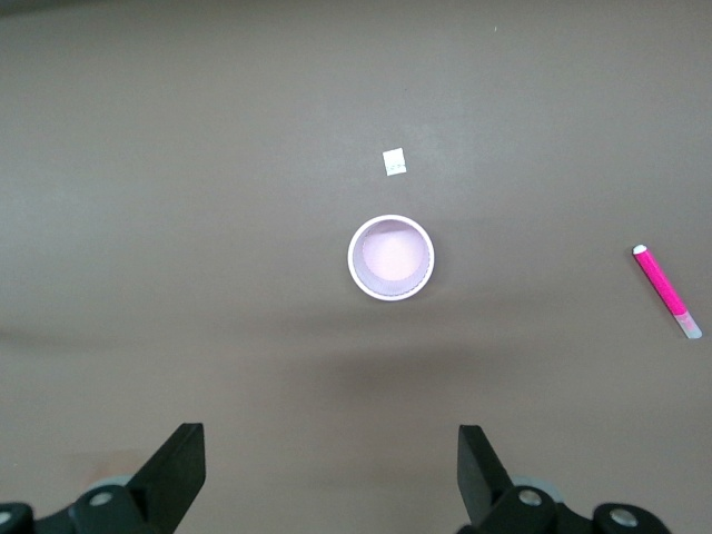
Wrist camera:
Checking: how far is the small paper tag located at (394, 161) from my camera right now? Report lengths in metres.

0.522 m.

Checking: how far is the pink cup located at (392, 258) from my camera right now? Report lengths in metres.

0.531 m.

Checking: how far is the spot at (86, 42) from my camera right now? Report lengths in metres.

0.539 m.

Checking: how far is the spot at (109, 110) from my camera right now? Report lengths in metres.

0.548 m.

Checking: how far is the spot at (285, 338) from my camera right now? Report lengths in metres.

0.568 m.

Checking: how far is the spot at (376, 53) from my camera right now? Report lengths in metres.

0.507 m.

